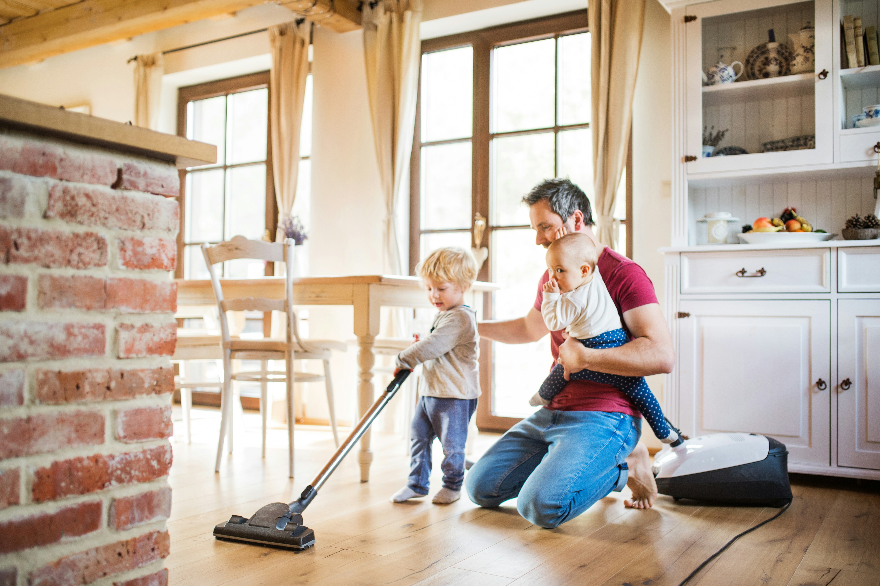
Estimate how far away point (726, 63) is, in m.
2.988
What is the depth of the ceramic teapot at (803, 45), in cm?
285.5
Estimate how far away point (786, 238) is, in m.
2.725
